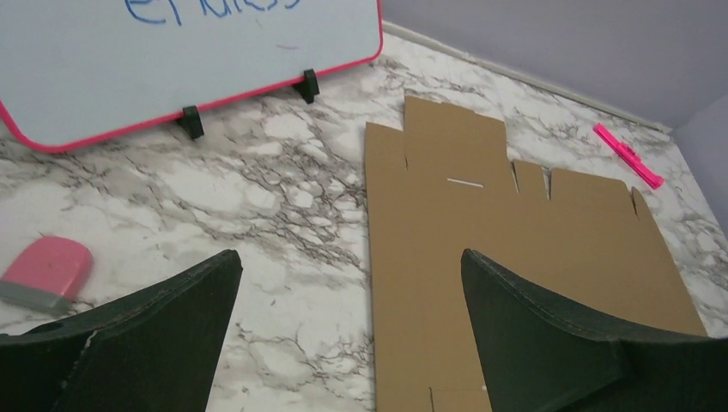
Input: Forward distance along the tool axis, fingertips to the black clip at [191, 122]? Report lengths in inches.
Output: About 8.8 inches.
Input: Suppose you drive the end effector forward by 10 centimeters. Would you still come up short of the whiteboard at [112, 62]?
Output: Yep.
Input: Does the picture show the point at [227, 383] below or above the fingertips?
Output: Below.
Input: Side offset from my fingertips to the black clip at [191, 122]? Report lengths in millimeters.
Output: Left by 167 millimeters.
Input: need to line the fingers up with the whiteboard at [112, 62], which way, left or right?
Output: Left.
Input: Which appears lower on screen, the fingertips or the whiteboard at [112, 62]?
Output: The fingertips.
